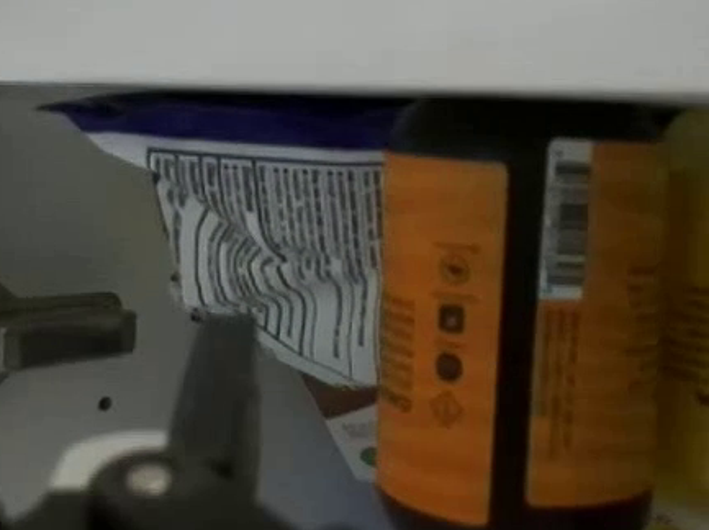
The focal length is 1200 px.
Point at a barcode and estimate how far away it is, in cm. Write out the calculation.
Location: (564, 242)
Opposite edges: (561, 298), (572, 143)
Apparent span = √((572 − 561)² + (298 − 143)²) = 155 px
Physical span ≈ 2.4 cm
Distance = focal length × physical span / apparent span = 1200 × 2.4 / 155 = 18.6 cm
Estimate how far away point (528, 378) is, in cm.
18.7
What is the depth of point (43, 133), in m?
0.356
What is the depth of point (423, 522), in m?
0.196
